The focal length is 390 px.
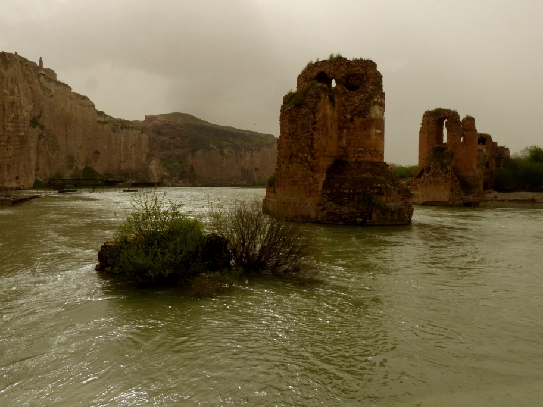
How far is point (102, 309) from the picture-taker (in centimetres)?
557

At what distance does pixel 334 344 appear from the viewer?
4.58m

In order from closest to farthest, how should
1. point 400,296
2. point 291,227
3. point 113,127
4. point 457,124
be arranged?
point 400,296, point 291,227, point 457,124, point 113,127

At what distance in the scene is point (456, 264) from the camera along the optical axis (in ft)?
29.8

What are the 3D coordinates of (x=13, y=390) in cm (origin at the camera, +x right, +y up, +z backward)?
(-229, -166, -349)

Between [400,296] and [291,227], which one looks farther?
[291,227]

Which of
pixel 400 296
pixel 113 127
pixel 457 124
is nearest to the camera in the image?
pixel 400 296

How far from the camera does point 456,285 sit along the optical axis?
724cm

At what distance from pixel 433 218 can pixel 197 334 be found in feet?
60.8

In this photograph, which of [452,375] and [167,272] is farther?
[167,272]

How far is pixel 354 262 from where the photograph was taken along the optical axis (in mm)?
9222

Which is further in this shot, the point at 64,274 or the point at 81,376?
the point at 64,274

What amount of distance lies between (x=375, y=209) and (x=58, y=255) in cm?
1192

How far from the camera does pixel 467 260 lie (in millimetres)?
9540

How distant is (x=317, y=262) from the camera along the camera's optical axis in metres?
7.81

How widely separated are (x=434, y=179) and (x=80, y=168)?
58457 mm

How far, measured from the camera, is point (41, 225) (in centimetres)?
1484

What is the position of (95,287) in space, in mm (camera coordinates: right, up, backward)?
(-2983, -1419, -6656)

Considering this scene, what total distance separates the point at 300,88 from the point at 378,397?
15.7 metres

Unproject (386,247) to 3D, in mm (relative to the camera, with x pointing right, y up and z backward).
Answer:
(3308, -1279, -11261)

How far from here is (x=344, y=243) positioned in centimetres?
1196

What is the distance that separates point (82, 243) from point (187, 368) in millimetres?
8374

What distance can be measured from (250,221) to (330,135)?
34.4 feet
